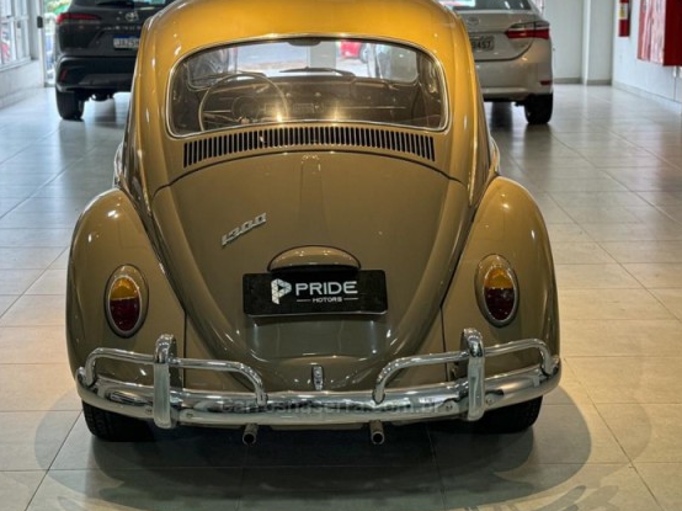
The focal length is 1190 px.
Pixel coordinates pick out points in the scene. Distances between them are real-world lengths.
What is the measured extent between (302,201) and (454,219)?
52 cm

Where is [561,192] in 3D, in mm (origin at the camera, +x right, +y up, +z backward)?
(1701, 483, -9151)

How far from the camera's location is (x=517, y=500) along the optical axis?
12.4ft

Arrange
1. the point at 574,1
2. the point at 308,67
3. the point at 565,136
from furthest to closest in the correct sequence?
the point at 574,1
the point at 565,136
the point at 308,67

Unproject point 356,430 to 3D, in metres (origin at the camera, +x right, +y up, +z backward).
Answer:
(0.06, -0.63, -4.31)

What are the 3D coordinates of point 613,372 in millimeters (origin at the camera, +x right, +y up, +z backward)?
(1141, -489, -4983)

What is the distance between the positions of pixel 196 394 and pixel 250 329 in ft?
1.05

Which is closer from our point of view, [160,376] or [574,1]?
[160,376]

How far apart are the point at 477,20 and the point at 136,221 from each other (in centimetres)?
867

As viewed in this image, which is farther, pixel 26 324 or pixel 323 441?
pixel 26 324

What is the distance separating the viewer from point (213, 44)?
4610 millimetres

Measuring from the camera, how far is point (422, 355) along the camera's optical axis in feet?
12.0

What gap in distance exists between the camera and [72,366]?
3941 millimetres

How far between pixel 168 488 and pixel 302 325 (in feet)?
2.33

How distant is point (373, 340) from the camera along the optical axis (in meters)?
3.76

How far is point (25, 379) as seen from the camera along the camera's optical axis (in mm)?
4943

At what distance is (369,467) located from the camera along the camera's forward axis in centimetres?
405

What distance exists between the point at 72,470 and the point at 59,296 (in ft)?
7.76

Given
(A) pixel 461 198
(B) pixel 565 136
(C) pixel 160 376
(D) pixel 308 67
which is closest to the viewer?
(C) pixel 160 376

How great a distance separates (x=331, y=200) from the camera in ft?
13.2

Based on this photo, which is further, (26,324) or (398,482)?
(26,324)

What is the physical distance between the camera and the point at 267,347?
374cm

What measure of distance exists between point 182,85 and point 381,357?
1.49 metres
